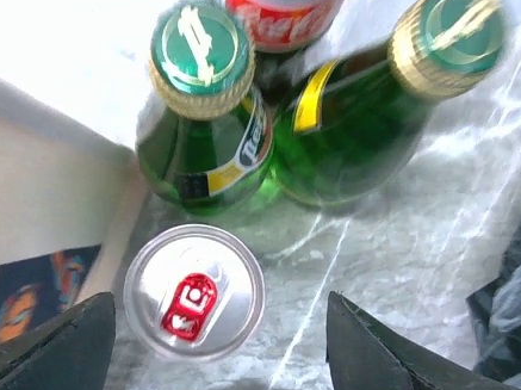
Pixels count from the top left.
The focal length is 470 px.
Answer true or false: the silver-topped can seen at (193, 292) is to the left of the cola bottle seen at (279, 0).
true
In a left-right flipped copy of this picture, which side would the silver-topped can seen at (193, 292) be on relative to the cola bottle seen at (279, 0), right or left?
right
